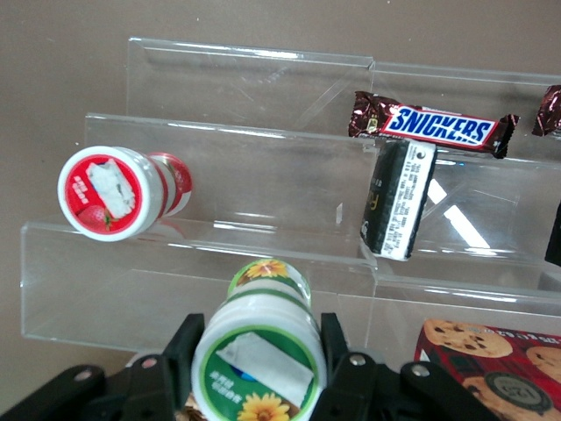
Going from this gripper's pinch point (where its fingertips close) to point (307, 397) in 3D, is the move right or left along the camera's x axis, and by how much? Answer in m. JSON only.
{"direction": "right", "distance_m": 0.019}

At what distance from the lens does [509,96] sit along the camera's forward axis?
0.330 metres

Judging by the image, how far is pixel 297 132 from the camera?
34.4 cm

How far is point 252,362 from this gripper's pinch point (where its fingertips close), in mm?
24

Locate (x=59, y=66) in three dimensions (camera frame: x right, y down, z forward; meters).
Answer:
(-0.235, -0.151, 0.349)

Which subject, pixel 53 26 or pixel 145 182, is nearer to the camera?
pixel 145 182

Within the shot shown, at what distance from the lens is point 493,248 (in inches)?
13.46

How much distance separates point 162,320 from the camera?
22.8 centimetres

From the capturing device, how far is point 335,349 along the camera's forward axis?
11.5 centimetres

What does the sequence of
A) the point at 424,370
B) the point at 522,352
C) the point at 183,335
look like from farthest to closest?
the point at 522,352 > the point at 183,335 > the point at 424,370

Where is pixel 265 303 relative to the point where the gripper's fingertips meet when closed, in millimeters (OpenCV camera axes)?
(1, -14, -10)

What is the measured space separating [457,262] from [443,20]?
23.9 centimetres

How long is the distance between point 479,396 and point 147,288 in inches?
8.34

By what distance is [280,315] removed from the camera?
0.451 feet

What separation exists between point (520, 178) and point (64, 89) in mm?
476

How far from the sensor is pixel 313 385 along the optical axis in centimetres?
13.2

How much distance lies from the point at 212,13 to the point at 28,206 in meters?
0.288

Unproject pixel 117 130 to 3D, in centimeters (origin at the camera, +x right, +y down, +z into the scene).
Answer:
(-17.5, -8.5, 35.3)

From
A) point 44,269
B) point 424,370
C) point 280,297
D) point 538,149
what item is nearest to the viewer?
point 424,370

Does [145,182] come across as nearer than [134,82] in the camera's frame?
Yes

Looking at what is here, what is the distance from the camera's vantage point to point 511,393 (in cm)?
14.6

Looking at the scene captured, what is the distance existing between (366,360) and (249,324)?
4.9 cm

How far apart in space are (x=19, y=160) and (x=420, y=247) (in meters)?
0.438

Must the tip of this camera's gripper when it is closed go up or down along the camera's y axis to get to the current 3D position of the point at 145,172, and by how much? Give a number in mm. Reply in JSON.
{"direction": "up", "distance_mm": 75}

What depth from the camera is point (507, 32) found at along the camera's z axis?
0.323 m

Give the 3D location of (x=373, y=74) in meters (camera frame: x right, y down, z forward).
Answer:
(0.089, -0.135, 0.334)

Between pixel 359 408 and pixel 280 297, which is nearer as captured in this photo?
pixel 359 408
